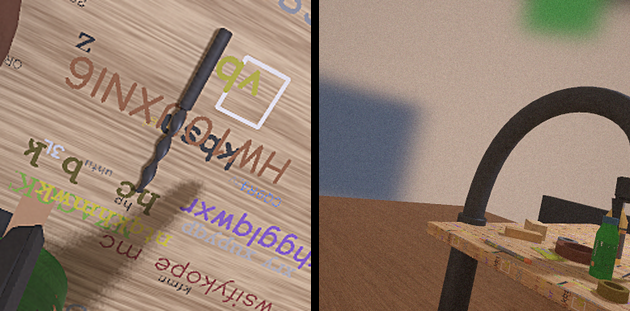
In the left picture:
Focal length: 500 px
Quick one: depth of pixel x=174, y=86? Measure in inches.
It's roughly 6.6 inches from the lens.
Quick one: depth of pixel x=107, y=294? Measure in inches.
It's roughly 8.2 inches from the lens.
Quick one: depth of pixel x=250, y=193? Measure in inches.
It's roughly 7.3 inches from the lens.
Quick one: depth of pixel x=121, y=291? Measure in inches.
It's roughly 8.2 inches from the lens.
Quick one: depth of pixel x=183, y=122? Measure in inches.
It's roughly 6.7 inches from the lens.
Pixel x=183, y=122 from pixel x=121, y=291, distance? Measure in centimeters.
About 7.9 centimeters, straight-line.
